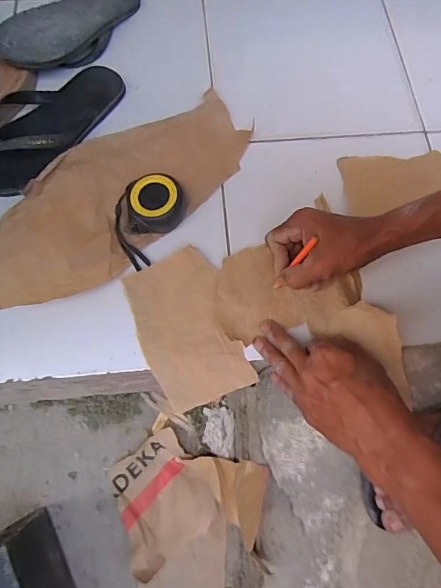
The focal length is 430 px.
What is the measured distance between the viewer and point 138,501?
24.77 inches

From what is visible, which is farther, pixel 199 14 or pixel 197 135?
pixel 199 14

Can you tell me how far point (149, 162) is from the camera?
1.806 feet

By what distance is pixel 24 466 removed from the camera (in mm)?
644

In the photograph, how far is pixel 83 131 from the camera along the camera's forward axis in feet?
1.809

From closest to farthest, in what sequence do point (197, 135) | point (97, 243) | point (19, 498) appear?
1. point (97, 243)
2. point (197, 135)
3. point (19, 498)

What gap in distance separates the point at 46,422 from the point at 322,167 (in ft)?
1.770

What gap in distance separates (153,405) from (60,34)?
0.547 meters

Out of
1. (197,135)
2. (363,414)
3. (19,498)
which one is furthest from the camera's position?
(19,498)

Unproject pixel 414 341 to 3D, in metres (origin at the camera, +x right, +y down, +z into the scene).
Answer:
(0.231, 0.054, 0.508)

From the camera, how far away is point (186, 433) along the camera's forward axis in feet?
2.152

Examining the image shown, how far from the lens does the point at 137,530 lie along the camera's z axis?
0.615 meters

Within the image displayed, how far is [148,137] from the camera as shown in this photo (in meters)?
0.557

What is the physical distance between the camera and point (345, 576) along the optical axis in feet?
1.722

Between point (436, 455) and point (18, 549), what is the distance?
18.38 inches

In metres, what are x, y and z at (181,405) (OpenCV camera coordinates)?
(-0.042, 0.119, 0.484)

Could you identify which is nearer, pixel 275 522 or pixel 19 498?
pixel 275 522

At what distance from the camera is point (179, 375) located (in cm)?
49.4

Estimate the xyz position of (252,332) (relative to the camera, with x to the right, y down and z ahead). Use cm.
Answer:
(3.8, 4.2, 51.1)

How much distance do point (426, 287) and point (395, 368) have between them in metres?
0.130

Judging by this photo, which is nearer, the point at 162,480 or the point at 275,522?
the point at 275,522

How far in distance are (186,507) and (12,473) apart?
25.2cm

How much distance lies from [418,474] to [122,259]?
37.4 centimetres
